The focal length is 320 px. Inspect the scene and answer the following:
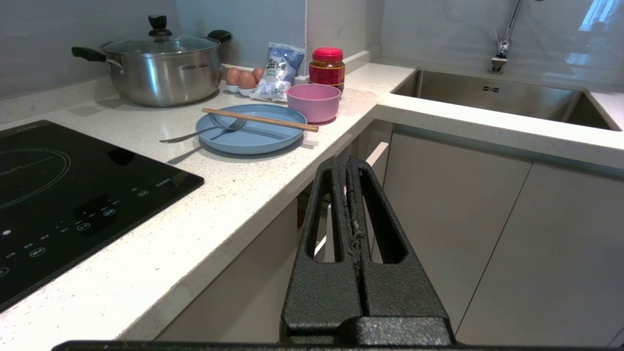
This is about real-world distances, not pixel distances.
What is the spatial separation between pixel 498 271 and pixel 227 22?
99.9 cm

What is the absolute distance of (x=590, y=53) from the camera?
3.134 feet

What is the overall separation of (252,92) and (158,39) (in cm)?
23.4

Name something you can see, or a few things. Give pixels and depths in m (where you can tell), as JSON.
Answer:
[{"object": "pink bowl", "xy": [313, 101], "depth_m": 0.623}, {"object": "light blue plate", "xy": [254, 142]}, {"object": "silver fork", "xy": [190, 136], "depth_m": 0.520}]

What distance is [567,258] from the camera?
2.477ft

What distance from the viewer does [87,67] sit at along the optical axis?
0.72 m

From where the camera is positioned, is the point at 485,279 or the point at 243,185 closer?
the point at 243,185

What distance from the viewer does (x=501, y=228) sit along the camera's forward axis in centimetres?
79.5

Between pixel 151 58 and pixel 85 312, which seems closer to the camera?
pixel 85 312

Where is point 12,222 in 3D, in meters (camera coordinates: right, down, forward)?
(-0.343, 0.046, 0.358)

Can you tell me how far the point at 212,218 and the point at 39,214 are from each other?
20.3 cm

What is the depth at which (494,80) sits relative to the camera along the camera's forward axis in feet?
3.38

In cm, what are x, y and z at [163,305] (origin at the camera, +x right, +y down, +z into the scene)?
(-14.0, 11.8, 29.7)

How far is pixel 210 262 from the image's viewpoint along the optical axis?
0.34 m

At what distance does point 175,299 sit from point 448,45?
120.7 centimetres

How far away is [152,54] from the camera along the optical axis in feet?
2.04

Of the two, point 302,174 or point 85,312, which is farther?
point 302,174

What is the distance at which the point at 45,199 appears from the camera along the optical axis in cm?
39.7
